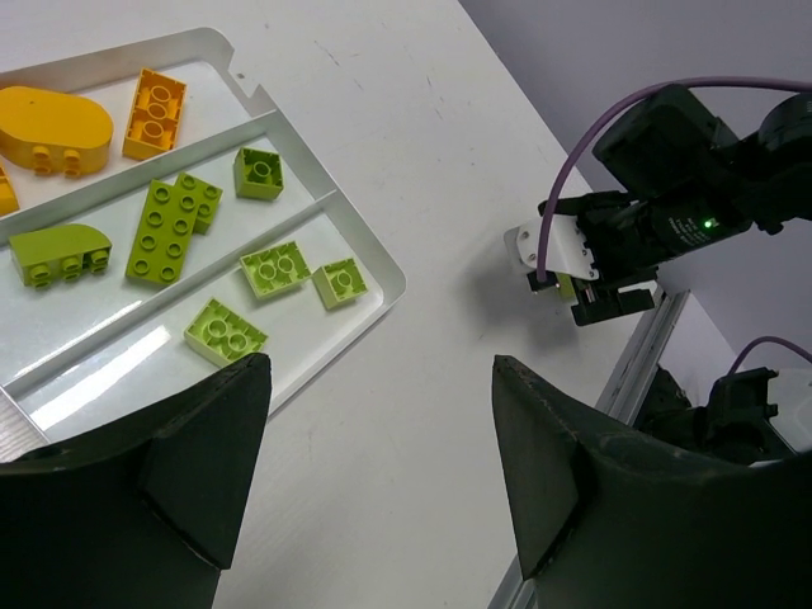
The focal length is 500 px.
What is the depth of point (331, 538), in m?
0.35
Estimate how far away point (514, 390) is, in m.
0.12
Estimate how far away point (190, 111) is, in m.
0.39
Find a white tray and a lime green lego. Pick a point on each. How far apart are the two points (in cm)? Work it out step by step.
White tray: at (94, 349), depth ≈ 30.6 cm
Lime green lego: at (69, 250), depth ≈ 28.9 cm
Difference in the image plane ≈ 6.0 cm
Depth difference = 30.6 - 28.9 = 1.7 cm
Distance = √(difference in the image plane² + depth difference²) = √(6.0² + 1.7²) = 6.2 cm
